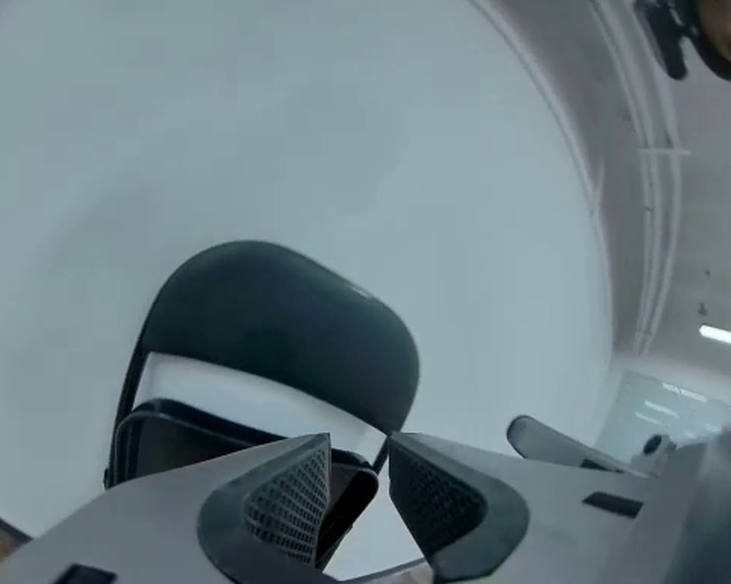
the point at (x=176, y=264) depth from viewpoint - 23.9 centimetres
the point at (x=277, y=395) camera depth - 30.1 centimetres
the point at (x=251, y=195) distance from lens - 27.9 centimetres
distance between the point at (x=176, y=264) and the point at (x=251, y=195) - 13.1 centimetres
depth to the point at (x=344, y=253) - 35.0 centimetres
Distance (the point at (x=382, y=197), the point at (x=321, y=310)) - 21.2 centimetres
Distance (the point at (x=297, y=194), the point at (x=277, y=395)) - 29.3 centimetres
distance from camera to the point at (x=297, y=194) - 30.8 centimetres
